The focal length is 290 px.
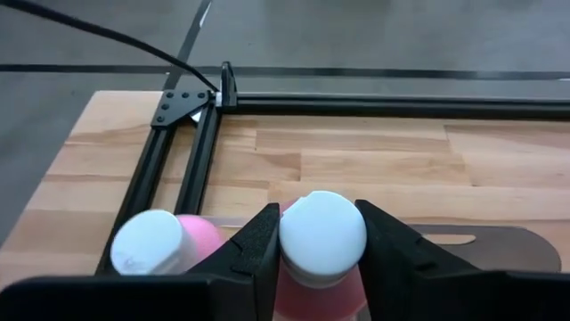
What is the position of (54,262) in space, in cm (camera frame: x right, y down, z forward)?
(-22.3, 9.5, 27.4)

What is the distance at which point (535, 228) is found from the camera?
0.925 feet

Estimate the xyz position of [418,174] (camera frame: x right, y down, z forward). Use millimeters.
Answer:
(145, 12, 319)

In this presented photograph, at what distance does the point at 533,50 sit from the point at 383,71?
1.071 metres

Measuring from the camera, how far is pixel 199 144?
1.061ft

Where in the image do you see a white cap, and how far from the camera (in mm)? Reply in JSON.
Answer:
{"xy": [322, 234], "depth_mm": 85}

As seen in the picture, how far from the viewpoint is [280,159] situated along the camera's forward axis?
334 mm

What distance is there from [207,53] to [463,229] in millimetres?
2004

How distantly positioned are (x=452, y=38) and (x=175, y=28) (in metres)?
1.961

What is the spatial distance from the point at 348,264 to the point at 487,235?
0.170 m

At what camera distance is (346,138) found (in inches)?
13.73

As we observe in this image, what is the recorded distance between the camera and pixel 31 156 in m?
1.435

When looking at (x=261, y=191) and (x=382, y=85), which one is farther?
(x=382, y=85)

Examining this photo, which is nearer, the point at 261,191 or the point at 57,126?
the point at 261,191

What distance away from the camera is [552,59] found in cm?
186.9

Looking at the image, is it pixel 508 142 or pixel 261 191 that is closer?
pixel 261 191

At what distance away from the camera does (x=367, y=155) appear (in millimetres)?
335

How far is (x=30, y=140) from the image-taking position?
1494mm
